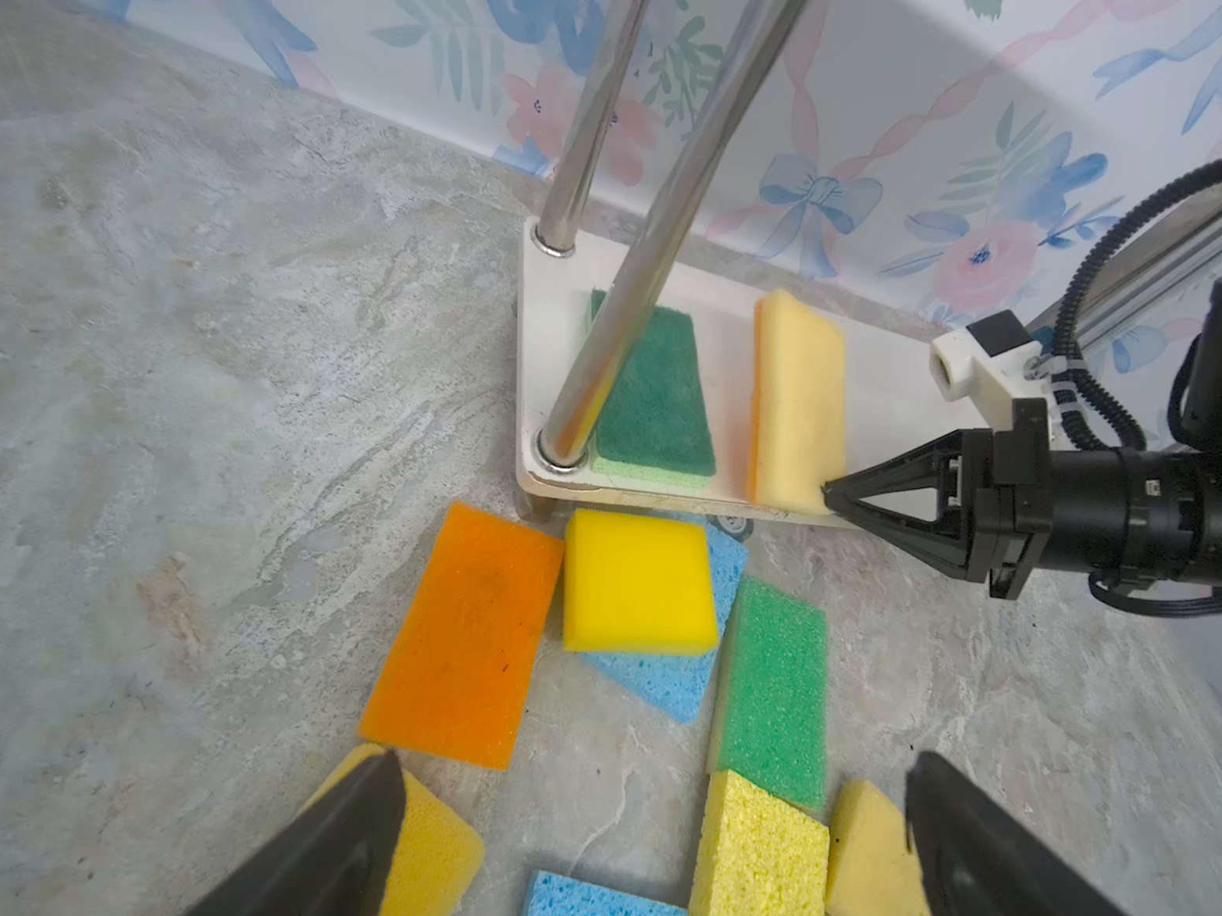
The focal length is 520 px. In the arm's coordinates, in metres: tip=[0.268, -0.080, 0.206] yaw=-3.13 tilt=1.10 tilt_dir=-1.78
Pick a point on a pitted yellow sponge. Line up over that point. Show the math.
Pitted yellow sponge: pixel (761, 853)
Spot straight below the gripper: (478, 834)
Error right in the image ≈ 0.140 m
Error up in the image ≈ -0.008 m
Image right, in the arm's axes = (cos(yaw), sin(yaw)) = (cos(-3.13), sin(-3.13)) = (-1.000, -0.012)
Image up, in the arm's axes = (-sin(yaw), cos(yaw)) = (0.012, -1.000)
Move = error right * image right + error up * image up = 0.140 * (-1.000, -0.012) + (-0.008) * (0.012, -1.000) = (-0.140, 0.006) m
New position = tip + move = (0.268, -0.080) + (-0.140, 0.006) = (0.128, -0.074) m
Length of the move = sqrt((-0.140)^2 + 0.006^2) = 0.140 m
Lined up already (within 0.02 m)? 0.140 >= 0.02, so no
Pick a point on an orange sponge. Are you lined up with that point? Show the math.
Orange sponge: pixel (454, 681)
Spot straight below the gripper: (478, 834)
Error right in the image ≈ -0.024 m
Error up in the image ≈ 0.057 m
Image right, in the arm's axes = (cos(yaw), sin(yaw)) = (cos(-3.13), sin(-3.13)) = (-1.000, -0.012)
Image up, in the arm's axes = (-sin(yaw), cos(yaw)) = (0.012, -1.000)
Move = error right * image right + error up * image up = -0.024 * (-1.000, -0.012) + 0.057 * (0.012, -1.000) = (0.025, -0.057) m
New position = tip + move = (0.268, -0.080) + (0.025, -0.057) = (0.293, -0.137) m
Length of the move = sqrt(0.025^2 + (-0.057)^2) = 0.062 m
Lined up (within 0.02 m)? 0.062 >= 0.02, so no
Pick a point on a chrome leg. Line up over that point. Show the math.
Chrome leg: pixel (761, 33)
Spot straight below the gripper: (478, 834)
Error right in the image ≈ 0.002 m
Error up in the image ≈ 0.144 m
Image right, in the arm's axes = (cos(yaw), sin(yaw)) = (cos(-3.13), sin(-3.13)) = (-1.000, -0.012)
Image up, in the arm's axes = (-sin(yaw), cos(yaw)) = (0.012, -1.000)
Move = error right * image right + error up * image up = 0.002 * (-1.000, -0.012) + 0.144 * (0.012, -1.000) = (0.000, -0.144) m
New position = tip + move = (0.268, -0.080) + (0.000, -0.144) = (0.268, -0.224) m
Length of the move = sqrt(0.000^2 + (-0.144)^2) = 0.144 m
Lined up already (within 0.02 m)? 0.144 >= 0.02, so no
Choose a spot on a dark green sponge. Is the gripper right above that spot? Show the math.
Dark green sponge: pixel (652, 421)
Spot straight below the gripper: (478, 834)
Error right in the image ≈ 0.049 m
Error up in the image ≈ 0.179 m
Image right, in the arm's axes = (cos(yaw), sin(yaw)) = (cos(-3.13), sin(-3.13)) = (-1.000, -0.012)
Image up, in the arm's axes = (-sin(yaw), cos(yaw)) = (0.012, -1.000)
Move = error right * image right + error up * image up = 0.049 * (-1.000, -0.012) + 0.179 * (0.012, -1.000) = (-0.047, -0.180) m
New position = tip + move = (0.268, -0.080) + (-0.047, -0.180) = (0.221, -0.260) m
Length of the move = sqrt((-0.047)^2 + (-0.180)^2) = 0.186 m
Lined up (within 0.02 m)? 0.186 >= 0.02, so no
